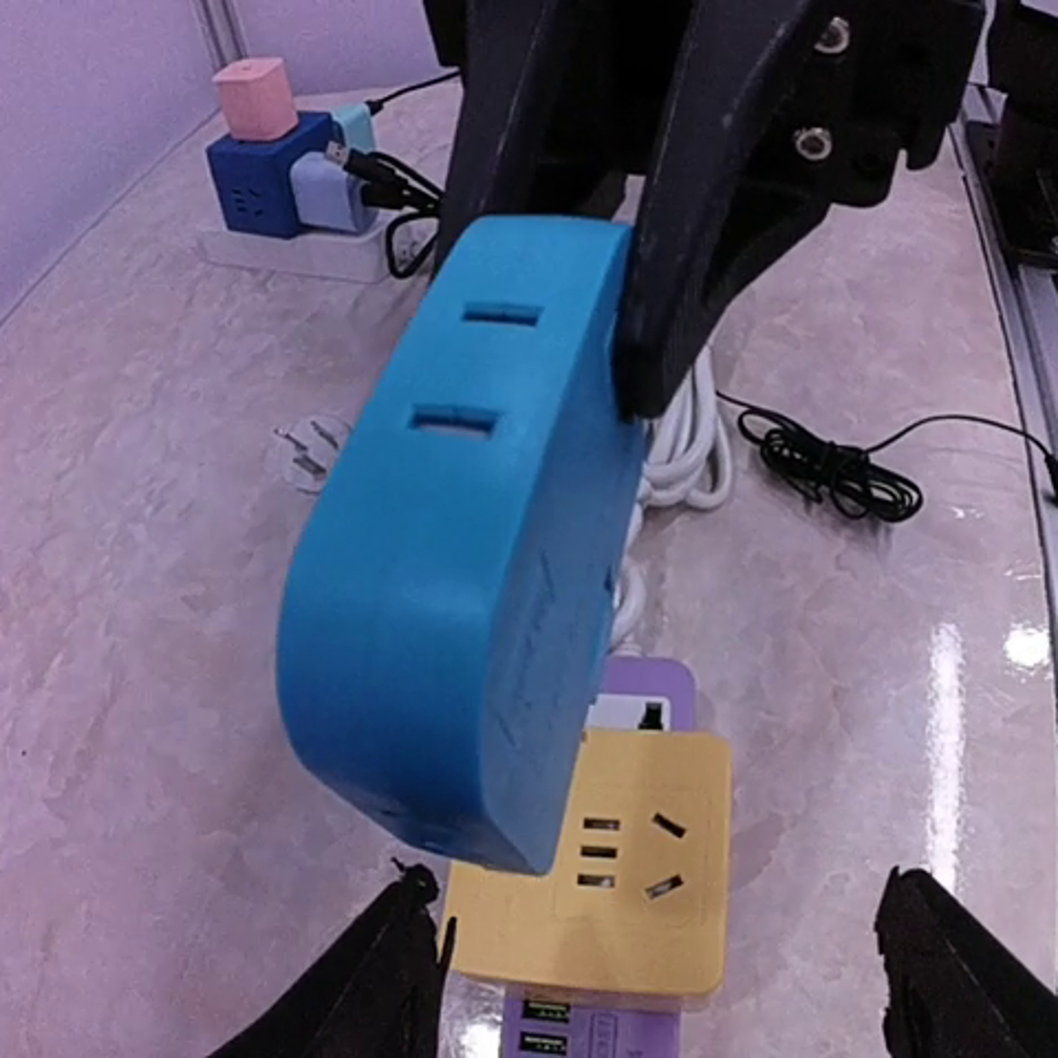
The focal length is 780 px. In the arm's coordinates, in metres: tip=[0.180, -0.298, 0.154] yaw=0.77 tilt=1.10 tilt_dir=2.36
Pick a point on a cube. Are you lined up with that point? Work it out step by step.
Cube: at (256, 93)
Where the gripper would land, going straight down: (667, 956)
Gap right in the picture: about -0.210 m
Gap up in the picture: about 0.384 m
Picture right, in the arm's axes = (cos(yaw), sin(yaw)) = (cos(0.77), sin(0.77)) = (0.718, 0.696)
Picture up, in the arm's axes = (-sin(yaw), cos(yaw)) = (-0.696, 0.718)
Move = gap right * picture right + gap up * picture up = -0.210 * (0.718, 0.696) + 0.384 * (-0.696, 0.718) = (-0.418, 0.130) m
Goal = tip + move = (0.180, -0.298) + (-0.418, 0.130) = (-0.238, -0.168) m
Distance to move = sqrt((-0.418)^2 + 0.130^2) = 0.438 m
Lined up (within 0.02 m)? 0.438 >= 0.02, so no
